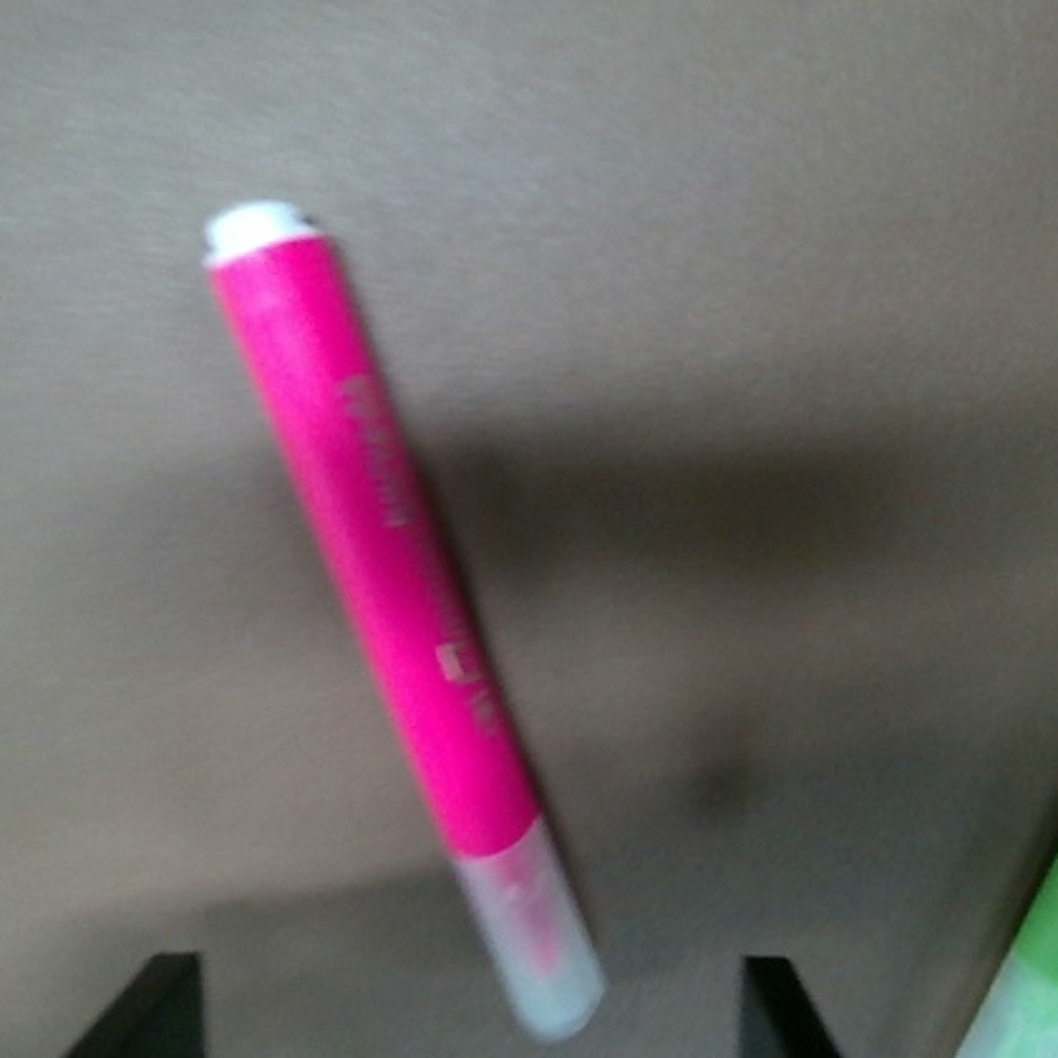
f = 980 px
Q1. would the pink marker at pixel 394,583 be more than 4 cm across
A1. No.

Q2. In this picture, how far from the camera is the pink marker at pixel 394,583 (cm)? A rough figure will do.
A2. 14

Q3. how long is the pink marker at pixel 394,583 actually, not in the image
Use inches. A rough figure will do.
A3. 5

